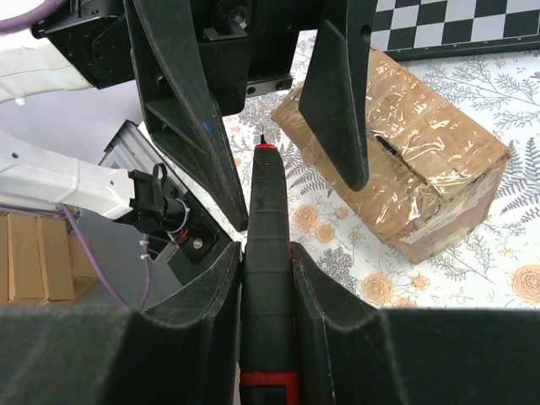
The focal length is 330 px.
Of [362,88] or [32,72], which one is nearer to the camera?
[362,88]

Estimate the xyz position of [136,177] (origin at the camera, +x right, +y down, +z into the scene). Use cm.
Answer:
(-20.5, -4.4, 50.6)

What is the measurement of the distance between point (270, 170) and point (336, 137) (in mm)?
51

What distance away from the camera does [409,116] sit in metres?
0.253

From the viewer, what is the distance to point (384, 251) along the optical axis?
447 millimetres

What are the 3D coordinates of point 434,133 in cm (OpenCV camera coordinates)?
(12.0, -5.3, 24.1)

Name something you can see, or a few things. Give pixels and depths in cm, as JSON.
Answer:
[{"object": "cutter", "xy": [267, 304], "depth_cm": 10.5}]

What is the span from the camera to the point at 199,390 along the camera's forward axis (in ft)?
0.213

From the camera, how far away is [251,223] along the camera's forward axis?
0.133 meters

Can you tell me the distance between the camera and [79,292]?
25.84 inches

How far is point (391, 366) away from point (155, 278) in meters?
0.649

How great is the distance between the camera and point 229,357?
3.73 inches

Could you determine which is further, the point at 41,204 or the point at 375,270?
the point at 41,204

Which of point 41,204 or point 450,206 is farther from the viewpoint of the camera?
point 41,204

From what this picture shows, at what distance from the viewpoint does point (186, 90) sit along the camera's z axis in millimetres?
135

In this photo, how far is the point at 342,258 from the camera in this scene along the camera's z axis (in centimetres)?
47.2

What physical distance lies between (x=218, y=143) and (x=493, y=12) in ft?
1.588

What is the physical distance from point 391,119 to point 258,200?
0.167 metres
